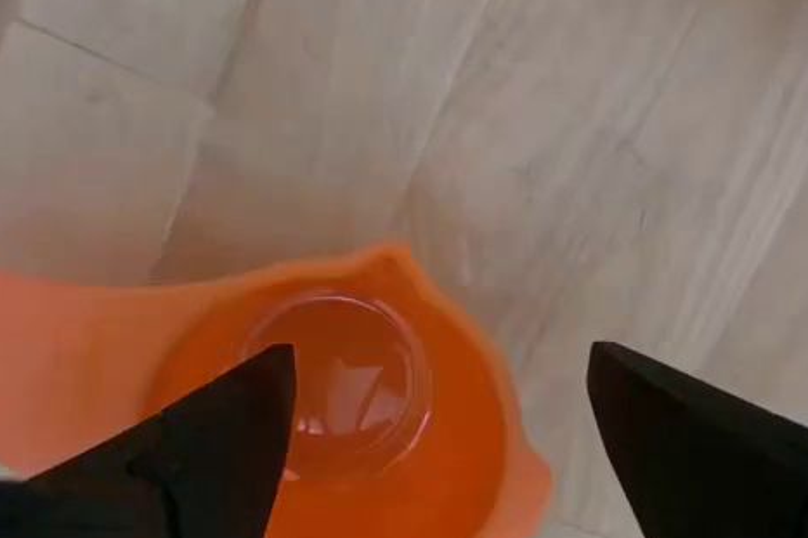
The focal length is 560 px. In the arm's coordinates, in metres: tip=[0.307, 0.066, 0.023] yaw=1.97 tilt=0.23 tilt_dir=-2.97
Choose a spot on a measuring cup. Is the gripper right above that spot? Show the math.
Measuring cup: pixel (351, 412)
Spot straight below the gripper: (437, 357)
Error right in the image ≈ -0.017 m
Error up in the image ≈ -0.021 m
Image right, in the arm's axes = (cos(yaw), sin(yaw)) = (cos(1.97), sin(1.97)) = (-0.389, 0.921)
Image up, in the arm's axes = (-sin(yaw), cos(yaw)) = (-0.921, -0.389)
Move = error right × image right + error up × image up = -0.017 × (-0.389, 0.921) + (-0.021) × (-0.921, -0.389) = (0.026, -0.007) m
Goal = tip + move = (0.307, 0.066) + (0.026, -0.007) = (0.333, 0.059) m
Length of the move = √(0.026² + (-0.007)²) = 0.027 m
Lined up (within 0.02 m)? 0.027 ≥ 0.02, so no
